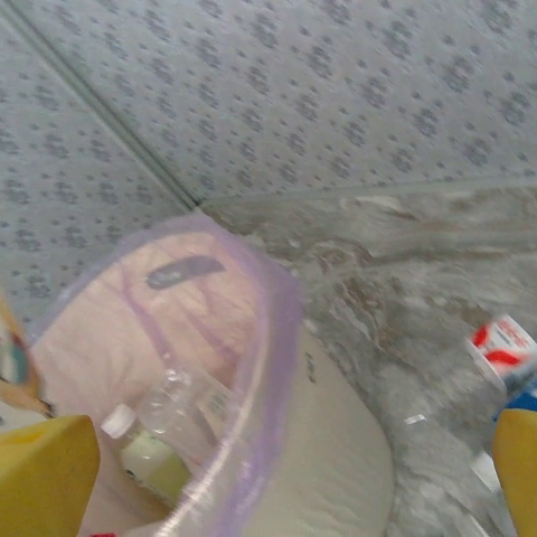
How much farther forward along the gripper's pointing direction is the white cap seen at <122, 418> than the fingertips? About 24.5 cm.
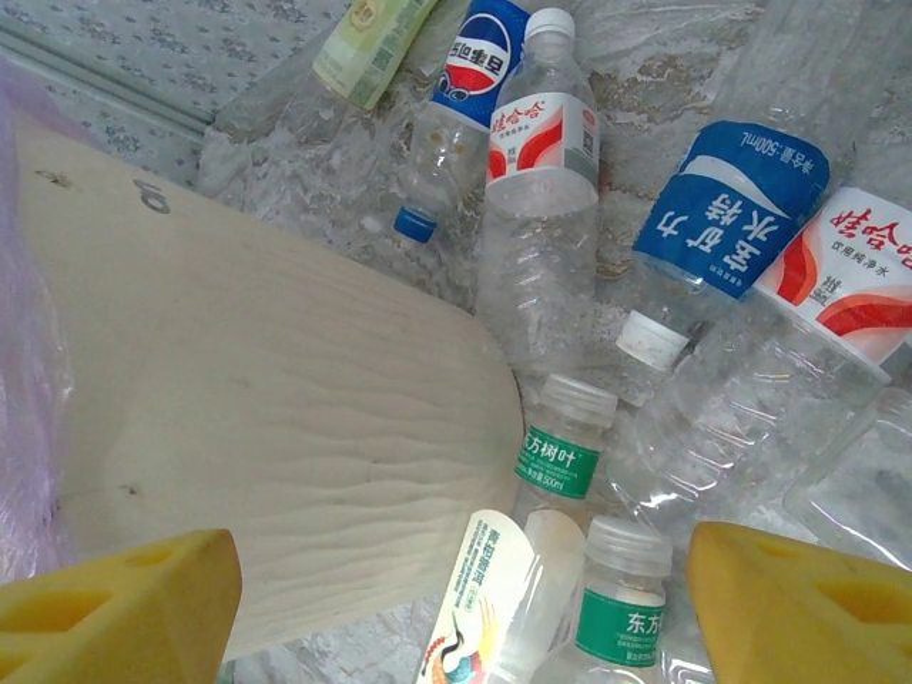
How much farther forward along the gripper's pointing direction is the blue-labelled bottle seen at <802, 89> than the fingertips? About 23.4 cm.
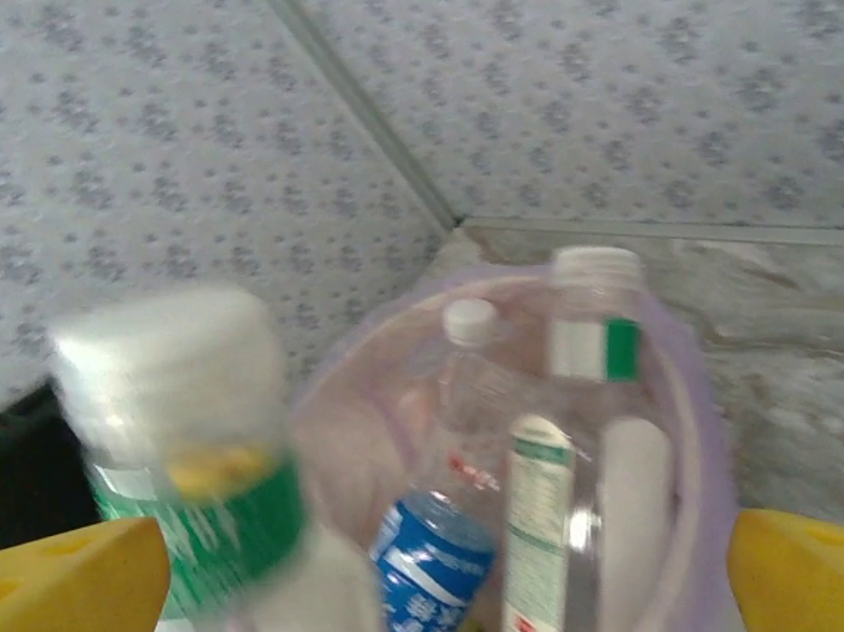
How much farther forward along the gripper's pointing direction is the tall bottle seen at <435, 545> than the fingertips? About 15.7 cm.
